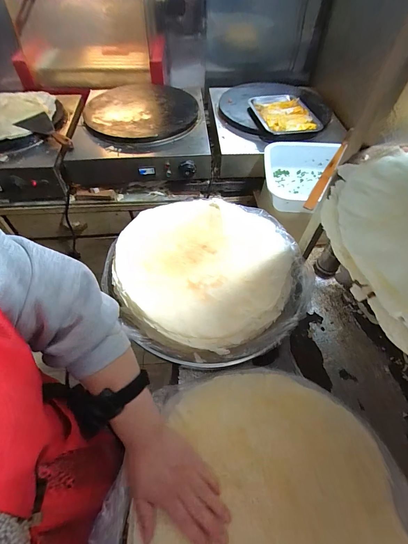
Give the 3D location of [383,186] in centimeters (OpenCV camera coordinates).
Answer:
(22.0, -10.5, 33.5)

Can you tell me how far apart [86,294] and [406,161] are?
0.45m

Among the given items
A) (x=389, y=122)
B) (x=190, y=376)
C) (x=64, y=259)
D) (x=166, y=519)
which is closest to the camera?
(x=64, y=259)

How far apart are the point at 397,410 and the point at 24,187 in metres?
1.11

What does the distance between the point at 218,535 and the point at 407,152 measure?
56.1cm

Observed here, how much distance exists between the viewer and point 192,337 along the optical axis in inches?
18.59

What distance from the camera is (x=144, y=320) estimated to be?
47.1 cm

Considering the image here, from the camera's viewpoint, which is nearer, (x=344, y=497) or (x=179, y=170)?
(x=344, y=497)

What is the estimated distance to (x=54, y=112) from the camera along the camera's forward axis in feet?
3.01

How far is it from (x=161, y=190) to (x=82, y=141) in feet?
0.92

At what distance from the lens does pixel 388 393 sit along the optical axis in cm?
52.2

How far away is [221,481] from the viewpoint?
385mm

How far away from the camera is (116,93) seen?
3.147ft

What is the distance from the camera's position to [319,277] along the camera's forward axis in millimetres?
671

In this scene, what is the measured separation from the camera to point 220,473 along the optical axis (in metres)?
0.39

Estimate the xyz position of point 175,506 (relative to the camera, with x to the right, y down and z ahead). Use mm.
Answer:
(-37, 302, 352)

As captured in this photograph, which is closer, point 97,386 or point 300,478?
point 97,386

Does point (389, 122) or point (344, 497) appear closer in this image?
point (344, 497)

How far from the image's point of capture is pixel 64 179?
2.820 ft

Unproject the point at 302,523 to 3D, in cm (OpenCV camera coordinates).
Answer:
(12.7, 32.5, 35.2)

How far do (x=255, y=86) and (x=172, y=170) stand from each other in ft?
1.64

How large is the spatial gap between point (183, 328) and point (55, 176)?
2.190ft

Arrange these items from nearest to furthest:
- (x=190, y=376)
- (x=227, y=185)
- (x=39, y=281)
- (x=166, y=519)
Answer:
(x=39, y=281), (x=166, y=519), (x=190, y=376), (x=227, y=185)
